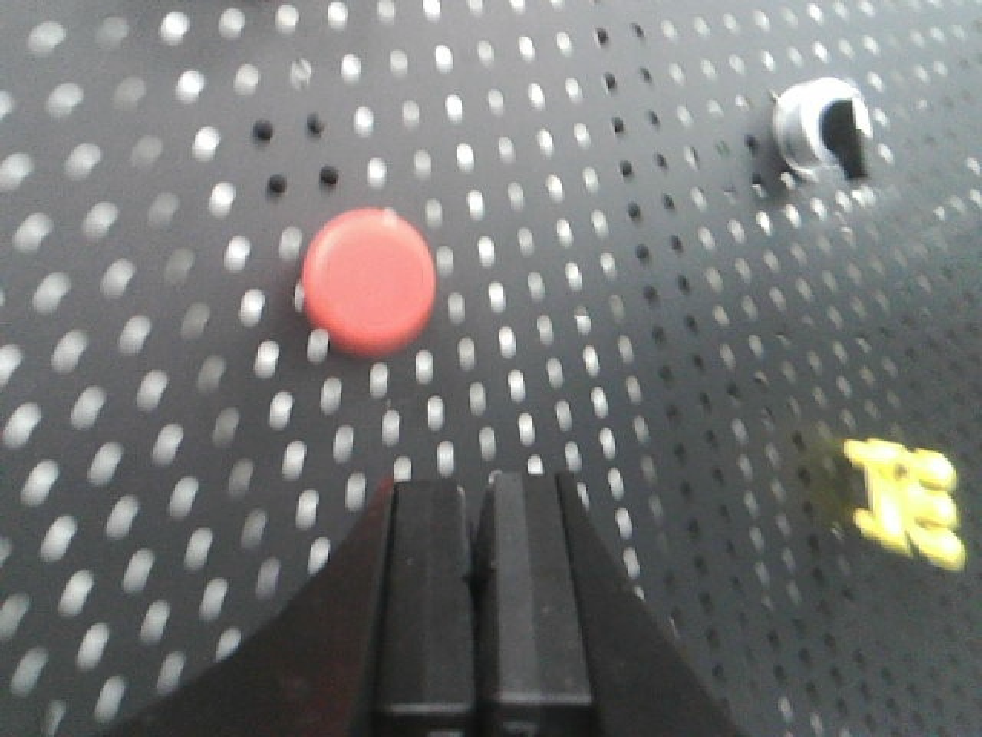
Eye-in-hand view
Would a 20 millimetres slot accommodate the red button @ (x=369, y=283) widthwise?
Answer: no
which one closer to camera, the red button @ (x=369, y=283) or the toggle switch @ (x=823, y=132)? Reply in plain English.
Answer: The red button sits closer.
